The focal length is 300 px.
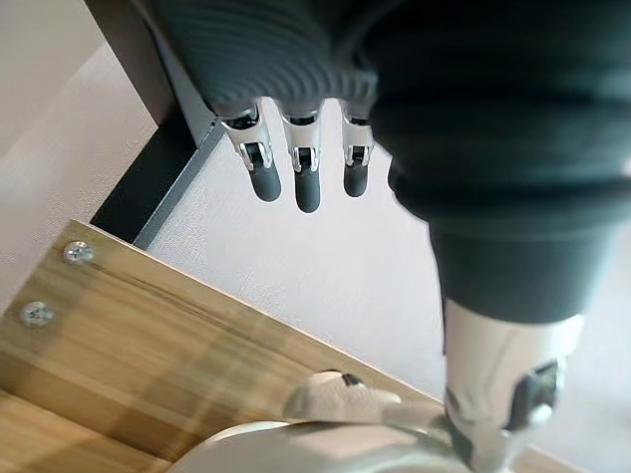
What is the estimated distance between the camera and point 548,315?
2.71 inches

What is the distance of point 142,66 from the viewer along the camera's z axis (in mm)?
97

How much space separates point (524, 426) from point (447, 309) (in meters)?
0.07

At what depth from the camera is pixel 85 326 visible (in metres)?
0.10

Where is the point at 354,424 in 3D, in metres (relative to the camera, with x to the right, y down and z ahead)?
(0.016, 0.075, 0.118)

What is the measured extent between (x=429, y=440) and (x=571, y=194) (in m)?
0.11

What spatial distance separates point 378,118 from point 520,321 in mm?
53

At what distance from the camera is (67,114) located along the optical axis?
0.495 ft

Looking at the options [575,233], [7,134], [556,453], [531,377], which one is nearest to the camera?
[575,233]

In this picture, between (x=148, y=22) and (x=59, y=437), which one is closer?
(x=148, y=22)

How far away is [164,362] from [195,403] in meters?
0.02

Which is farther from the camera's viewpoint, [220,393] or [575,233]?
[220,393]

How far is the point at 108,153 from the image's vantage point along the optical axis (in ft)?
0.49

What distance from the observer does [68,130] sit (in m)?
0.15

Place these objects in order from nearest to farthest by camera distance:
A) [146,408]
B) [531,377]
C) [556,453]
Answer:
[531,377] → [146,408] → [556,453]

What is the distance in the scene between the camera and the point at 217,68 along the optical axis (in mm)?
64

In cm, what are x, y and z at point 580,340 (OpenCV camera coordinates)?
(19.0, 7.4, 20.6)

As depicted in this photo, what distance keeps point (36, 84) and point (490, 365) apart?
225mm

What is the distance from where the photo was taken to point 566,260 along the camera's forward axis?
6.6 cm

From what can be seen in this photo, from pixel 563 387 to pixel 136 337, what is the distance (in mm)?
258

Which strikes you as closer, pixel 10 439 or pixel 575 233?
pixel 575 233

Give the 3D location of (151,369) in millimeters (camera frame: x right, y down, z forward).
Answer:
(-56, 46, 104)

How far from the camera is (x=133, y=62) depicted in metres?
0.10
